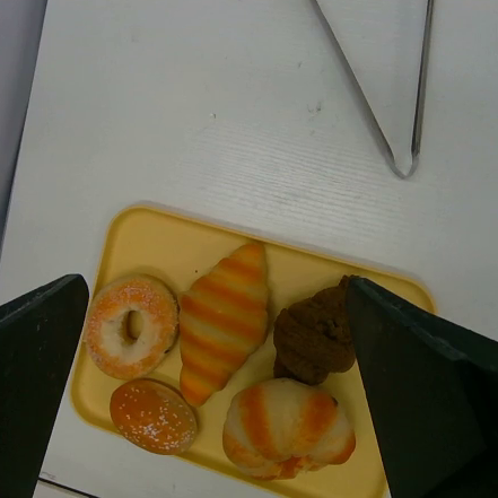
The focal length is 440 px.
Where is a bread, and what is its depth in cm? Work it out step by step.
Position in the image: (315, 334)
Endpoints: (308, 297), (316, 384)
Apparent size = √((316 - 308)² + (384 - 297)²) = 87 px
Real size ≈ 7.0 cm
Distance = focal length × real size / apparent size = 440 × 7.0 / 87 = 35.4 cm
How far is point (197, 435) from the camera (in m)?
0.417
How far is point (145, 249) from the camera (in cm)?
42.6
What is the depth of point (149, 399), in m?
0.390
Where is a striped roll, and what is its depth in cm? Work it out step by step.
Position in the image: (288, 426)
Endpoints: (224, 428), (352, 428)
Apparent size = 352 - 224 = 128 px
Real size ≈ 10.4 cm
Distance = focal length × real size / apparent size = 440 × 10.4 / 128 = 35.8 cm
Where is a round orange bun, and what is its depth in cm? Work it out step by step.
Position in the image: (155, 415)
Endpoints: (112, 394), (196, 436)
Apparent size = √((196 - 112)² + (436 - 394)²) = 94 px
Real size ≈ 8.5 cm
Distance = focal length × real size / apparent size = 440 × 8.5 / 94 = 39.8 cm
